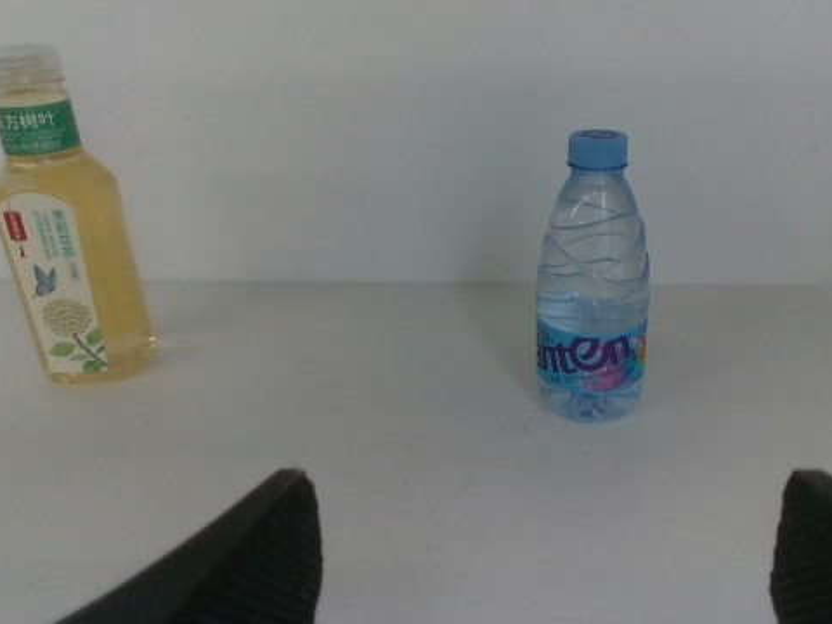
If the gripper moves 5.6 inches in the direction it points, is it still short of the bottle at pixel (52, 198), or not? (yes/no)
Yes
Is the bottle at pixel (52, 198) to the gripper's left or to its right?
left
